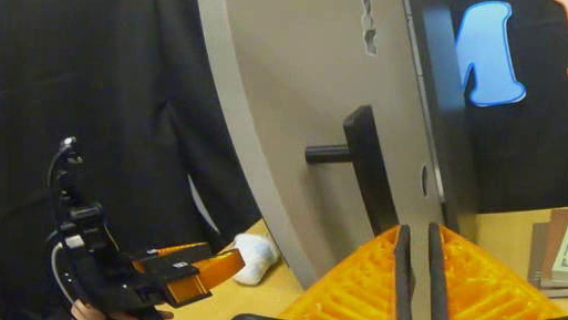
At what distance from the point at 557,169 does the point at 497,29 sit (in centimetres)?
49.6

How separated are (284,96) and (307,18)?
0.184ft

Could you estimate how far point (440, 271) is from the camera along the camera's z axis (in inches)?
4.04

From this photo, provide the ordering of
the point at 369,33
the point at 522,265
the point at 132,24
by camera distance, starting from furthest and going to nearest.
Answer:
the point at 132,24 > the point at 522,265 > the point at 369,33

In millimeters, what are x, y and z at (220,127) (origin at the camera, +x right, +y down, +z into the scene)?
(-184, -95, 1011)

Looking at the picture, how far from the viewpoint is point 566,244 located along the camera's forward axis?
52.5 cm

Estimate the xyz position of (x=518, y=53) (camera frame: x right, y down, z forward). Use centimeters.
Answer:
(59.3, -29.7, 71.5)

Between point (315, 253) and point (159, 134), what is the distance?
1.02 m

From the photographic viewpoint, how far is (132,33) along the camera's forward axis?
98.6 centimetres

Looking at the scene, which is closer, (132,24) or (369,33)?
(369,33)

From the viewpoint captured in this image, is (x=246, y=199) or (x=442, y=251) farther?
(x=246, y=199)

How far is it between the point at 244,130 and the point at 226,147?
35.86 inches

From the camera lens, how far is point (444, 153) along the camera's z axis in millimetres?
450

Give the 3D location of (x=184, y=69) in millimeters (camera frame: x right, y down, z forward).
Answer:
(-302, -271, 975)

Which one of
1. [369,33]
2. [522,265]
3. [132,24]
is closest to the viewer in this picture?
[369,33]

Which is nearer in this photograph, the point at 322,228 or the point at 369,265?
the point at 369,265

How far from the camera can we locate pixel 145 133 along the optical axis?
43.27 inches

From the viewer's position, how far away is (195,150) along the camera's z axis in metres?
1.07

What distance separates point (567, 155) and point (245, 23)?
1.00 meters

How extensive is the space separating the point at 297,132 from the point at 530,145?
0.91 metres

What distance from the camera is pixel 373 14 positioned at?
27.2 centimetres

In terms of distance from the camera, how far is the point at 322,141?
0.596ft

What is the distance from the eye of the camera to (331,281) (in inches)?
4.43
